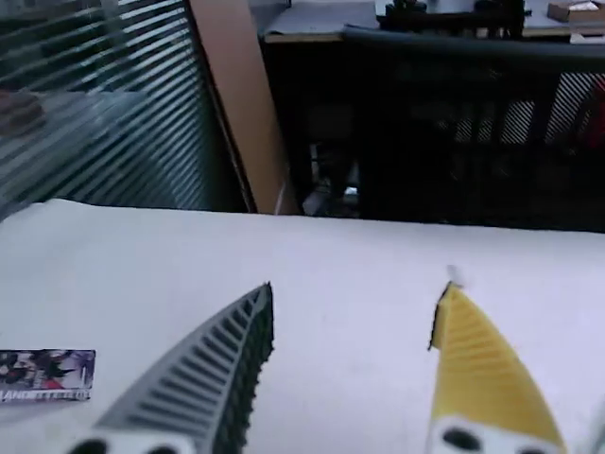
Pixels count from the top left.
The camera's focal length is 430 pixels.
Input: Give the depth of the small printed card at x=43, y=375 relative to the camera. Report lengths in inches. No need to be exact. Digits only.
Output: 14
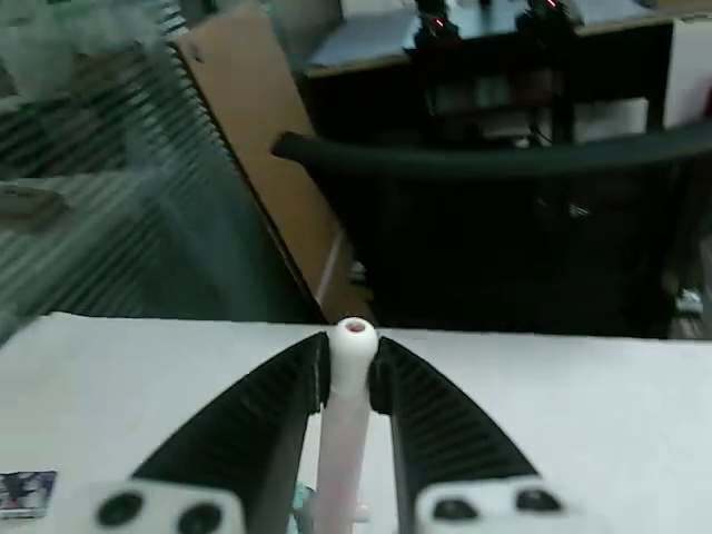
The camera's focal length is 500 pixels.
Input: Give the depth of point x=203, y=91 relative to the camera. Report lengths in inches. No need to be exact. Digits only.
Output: 40
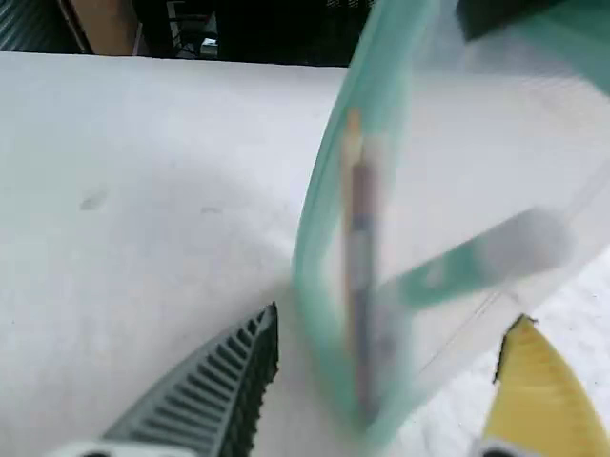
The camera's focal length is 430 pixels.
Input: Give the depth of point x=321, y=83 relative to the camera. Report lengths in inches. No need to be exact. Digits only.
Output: 19
